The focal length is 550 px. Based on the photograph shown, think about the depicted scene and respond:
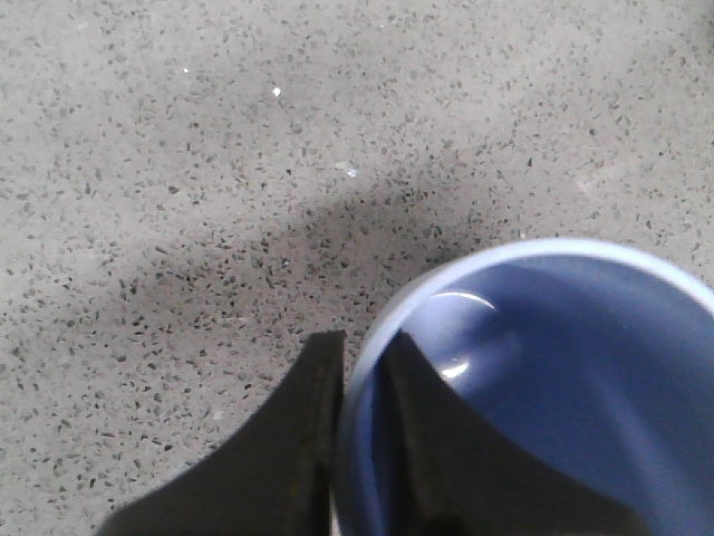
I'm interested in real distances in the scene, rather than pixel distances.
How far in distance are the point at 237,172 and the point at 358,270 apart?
0.184 feet

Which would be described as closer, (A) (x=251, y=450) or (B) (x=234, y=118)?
(A) (x=251, y=450)

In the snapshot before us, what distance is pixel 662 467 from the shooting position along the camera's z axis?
13.0 centimetres

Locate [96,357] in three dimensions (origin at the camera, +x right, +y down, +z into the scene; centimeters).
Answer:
(-8.7, 3.8, 18.3)

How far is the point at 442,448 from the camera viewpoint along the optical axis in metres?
0.07

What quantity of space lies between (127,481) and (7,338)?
0.200ft

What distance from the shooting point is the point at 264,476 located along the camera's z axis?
0.222 feet

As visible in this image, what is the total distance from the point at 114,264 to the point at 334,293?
7.6cm

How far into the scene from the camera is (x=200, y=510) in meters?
0.06

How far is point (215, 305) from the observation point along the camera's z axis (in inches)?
7.50

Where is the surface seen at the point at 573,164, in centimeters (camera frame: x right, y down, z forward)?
(8.4, -3.1, 21.5)

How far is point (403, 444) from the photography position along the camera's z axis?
81mm

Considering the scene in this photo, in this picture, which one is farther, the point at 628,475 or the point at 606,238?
the point at 606,238

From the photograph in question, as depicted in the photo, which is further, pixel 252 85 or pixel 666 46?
pixel 666 46

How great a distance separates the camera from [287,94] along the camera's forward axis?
20.2 centimetres

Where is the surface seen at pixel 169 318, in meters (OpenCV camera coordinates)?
(-0.065, 0.026, 0.188)

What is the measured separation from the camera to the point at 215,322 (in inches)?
7.48

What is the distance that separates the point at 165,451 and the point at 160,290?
0.05m

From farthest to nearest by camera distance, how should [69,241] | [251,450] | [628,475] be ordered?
[69,241], [628,475], [251,450]

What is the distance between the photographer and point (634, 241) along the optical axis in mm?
215

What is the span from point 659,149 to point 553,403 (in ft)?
0.39

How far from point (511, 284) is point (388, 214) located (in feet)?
0.19

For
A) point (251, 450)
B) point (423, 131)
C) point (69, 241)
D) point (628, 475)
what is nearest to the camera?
point (251, 450)
